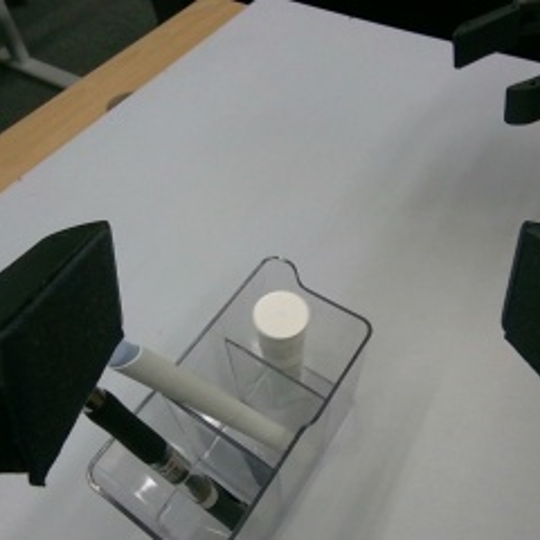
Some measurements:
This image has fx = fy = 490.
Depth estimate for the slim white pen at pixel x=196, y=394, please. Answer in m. That's 0.204m.
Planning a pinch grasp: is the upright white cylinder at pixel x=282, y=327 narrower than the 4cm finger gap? Yes
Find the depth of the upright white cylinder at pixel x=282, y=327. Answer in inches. The depth is 9.0in.
